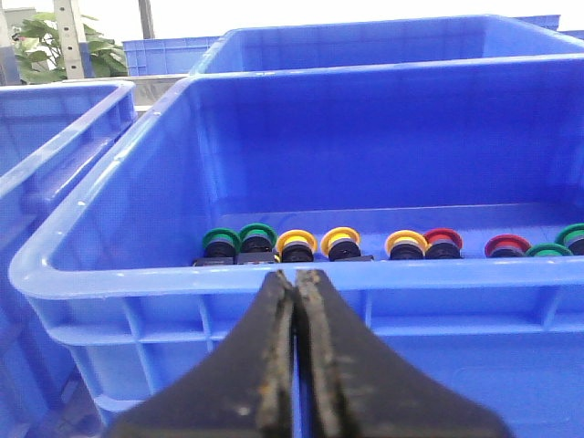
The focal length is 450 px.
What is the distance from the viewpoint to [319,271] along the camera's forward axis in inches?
4.42

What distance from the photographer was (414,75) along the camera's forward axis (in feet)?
1.40

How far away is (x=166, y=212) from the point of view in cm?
34.9

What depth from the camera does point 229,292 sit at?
0.17 metres

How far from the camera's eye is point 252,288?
0.17 metres

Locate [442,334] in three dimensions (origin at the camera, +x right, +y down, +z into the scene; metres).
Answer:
(0.062, 0.055, 0.186)

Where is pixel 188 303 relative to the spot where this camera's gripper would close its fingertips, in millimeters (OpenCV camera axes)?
(-41, 8, 64)

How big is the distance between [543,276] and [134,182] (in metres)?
0.23

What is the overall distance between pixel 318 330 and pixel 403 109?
0.39 m

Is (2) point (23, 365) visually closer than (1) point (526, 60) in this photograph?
Yes

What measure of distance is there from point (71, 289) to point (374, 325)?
0.12 metres

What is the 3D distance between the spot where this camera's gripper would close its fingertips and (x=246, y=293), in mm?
62

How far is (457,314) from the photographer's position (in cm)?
18.7

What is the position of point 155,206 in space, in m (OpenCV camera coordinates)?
(-0.099, 0.004, 0.325)

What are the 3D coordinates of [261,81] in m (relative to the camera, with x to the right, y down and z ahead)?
(-0.030, -0.115, 0.434)

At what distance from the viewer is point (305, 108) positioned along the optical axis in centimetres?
44.6

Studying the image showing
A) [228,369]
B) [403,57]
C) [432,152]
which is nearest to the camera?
[228,369]

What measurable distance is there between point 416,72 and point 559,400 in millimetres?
302

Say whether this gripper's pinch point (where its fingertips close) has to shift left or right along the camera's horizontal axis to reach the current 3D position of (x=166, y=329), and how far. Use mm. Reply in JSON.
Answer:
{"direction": "left", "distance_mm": 52}

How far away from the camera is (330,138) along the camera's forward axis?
0.46 metres

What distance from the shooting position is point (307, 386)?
0.09 meters

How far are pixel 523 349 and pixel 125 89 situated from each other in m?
0.39

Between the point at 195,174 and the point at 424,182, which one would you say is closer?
the point at 195,174

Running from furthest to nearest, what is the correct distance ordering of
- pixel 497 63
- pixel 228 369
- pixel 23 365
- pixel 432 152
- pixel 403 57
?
pixel 403 57 > pixel 432 152 > pixel 497 63 > pixel 23 365 > pixel 228 369

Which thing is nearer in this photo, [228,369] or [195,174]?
[228,369]

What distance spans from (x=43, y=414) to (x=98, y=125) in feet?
0.71

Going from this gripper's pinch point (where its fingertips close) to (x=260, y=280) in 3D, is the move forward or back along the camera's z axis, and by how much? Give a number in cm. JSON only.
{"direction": "forward", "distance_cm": 5.6}
